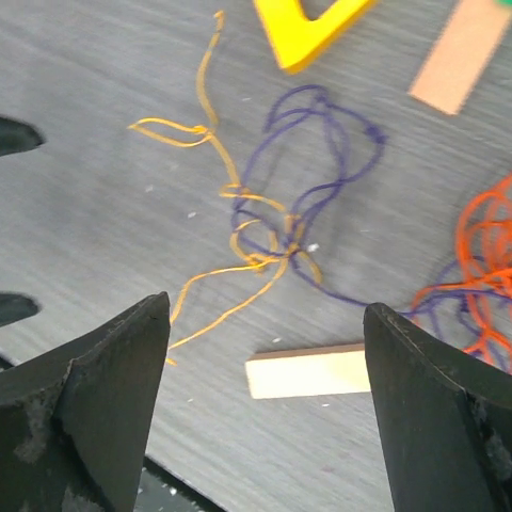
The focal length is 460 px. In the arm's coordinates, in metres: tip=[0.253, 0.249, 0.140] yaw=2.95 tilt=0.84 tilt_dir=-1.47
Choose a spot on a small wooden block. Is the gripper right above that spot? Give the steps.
Small wooden block: at (309, 372)
Where the gripper would land: (335, 268)
Error right in the image ≈ -0.012 m
Error up in the image ≈ -0.059 m
Image right, in the arm's axes = (cos(yaw), sin(yaw)) = (cos(2.95), sin(2.95)) = (-0.982, 0.190)
Image up, in the arm's axes = (-sin(yaw), cos(yaw)) = (-0.190, -0.982)
Move = error right * image right + error up * image up = -0.012 * (-0.982, 0.190) + (-0.059) * (-0.190, -0.982) = (0.023, 0.056) m
Target = tip + move = (0.253, 0.249) + (0.023, 0.056) = (0.276, 0.305) m
Distance to move = sqrt(0.023^2 + 0.056^2) = 0.061 m
Lined up (within 0.02 m)? 0.061 >= 0.02, so no
